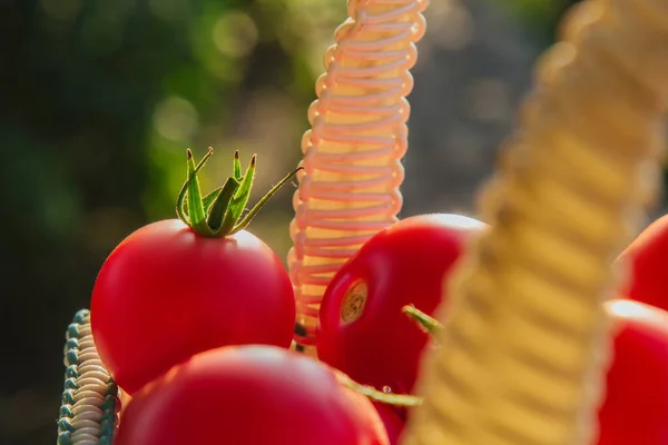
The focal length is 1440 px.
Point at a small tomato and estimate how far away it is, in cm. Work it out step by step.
Location: (189, 287)
Endpoints: (100, 356), (281, 183)
Size in pixels = sqrt((281 - 100)^2 + (356 - 183)^2) = 250 px
Actual size: about 6.7 cm
Distance from the camera = focal length * actual size / size in pixels = 1440 * 6.7 / 250 = 38.6 cm
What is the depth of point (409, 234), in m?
0.40
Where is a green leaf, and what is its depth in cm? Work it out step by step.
Location: (196, 198)
Endpoints: (189, 149), (200, 233)
Size in pixels = sqrt((200 - 189)^2 + (233 - 149)^2) = 85 px
Actual size: about 2.3 cm
Distance from the camera = focal length * actual size / size in pixels = 1440 * 2.3 / 85 = 39.0 cm
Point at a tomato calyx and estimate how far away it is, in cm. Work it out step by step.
Location: (220, 199)
Endpoints: (176, 213), (302, 168)
Size in pixels = sqrt((302 - 176)^2 + (213 - 168)^2) = 134 px
Actual size: about 3.6 cm
Distance from the camera = focal length * actual size / size in pixels = 1440 * 3.6 / 134 = 38.7 cm
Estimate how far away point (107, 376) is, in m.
0.40
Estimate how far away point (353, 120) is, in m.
0.43
